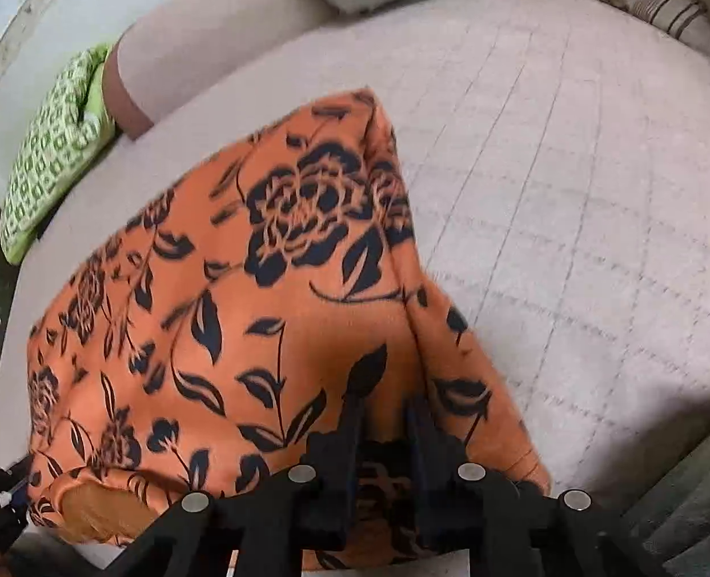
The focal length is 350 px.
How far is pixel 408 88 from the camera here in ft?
0.896

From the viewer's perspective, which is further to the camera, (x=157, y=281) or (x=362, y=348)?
(x=157, y=281)

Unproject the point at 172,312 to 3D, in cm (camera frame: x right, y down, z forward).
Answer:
(-9.8, 1.1, 17.1)

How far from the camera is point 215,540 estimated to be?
59mm

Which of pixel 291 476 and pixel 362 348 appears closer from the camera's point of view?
pixel 291 476

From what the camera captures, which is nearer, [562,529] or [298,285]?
[562,529]

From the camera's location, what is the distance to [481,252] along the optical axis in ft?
0.586

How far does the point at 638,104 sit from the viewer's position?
0.187 meters

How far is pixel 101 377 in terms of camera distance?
0.180 m

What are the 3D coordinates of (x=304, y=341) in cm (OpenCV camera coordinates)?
(-2.0, 2.1, 14.0)

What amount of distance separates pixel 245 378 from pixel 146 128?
2.112 feet

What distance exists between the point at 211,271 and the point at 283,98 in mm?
271

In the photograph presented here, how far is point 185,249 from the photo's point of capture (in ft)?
0.608

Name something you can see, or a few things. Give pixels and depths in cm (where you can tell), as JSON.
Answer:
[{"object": "green patterned pillow", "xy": [53, 151]}, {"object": "quilted pale cushion", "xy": [602, 180], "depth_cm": 17.0}]

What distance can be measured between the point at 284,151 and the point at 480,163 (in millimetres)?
121

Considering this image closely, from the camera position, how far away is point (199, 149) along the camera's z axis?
37.1 centimetres

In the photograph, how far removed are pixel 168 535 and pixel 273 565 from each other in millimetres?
25

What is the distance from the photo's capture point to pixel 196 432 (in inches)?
5.48
